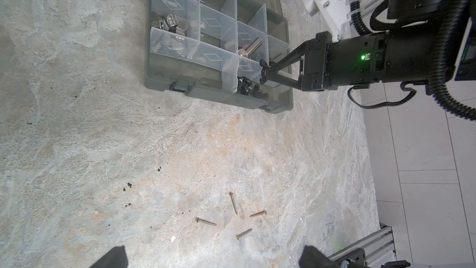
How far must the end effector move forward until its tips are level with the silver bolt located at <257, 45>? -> about 364 mm
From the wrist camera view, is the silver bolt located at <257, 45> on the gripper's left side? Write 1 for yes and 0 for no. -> 0
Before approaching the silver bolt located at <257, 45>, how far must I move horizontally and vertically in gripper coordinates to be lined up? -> 94 mm to the right and 95 mm up
